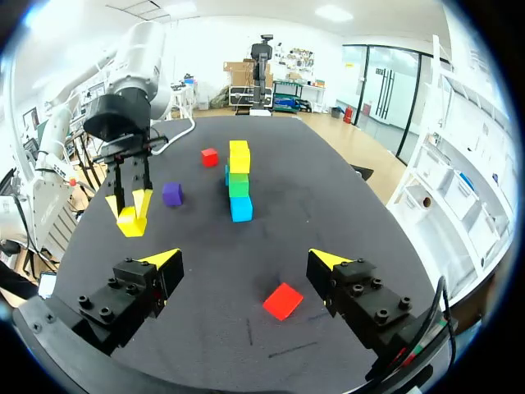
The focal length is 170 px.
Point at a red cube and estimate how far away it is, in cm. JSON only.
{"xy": [285, 299], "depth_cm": 15.3}
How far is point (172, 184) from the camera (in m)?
0.287
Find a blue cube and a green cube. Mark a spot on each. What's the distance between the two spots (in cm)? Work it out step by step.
Blue cube: pixel (241, 205), depth ~ 26.1 cm
Green cube: pixel (238, 182), depth ~ 26.0 cm
Offset across the image ~ 3.5 cm
Depth offset = 26.1 - 26.0 = 0.1 cm
Straight-line distance = sqrt(offset across the image**2 + depth offset**2) = sqrt(3.5**2 + 0.1**2) = 3.5 cm
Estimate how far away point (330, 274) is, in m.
0.071
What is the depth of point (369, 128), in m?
3.498
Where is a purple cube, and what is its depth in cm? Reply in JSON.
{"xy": [172, 190], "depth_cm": 27.5}
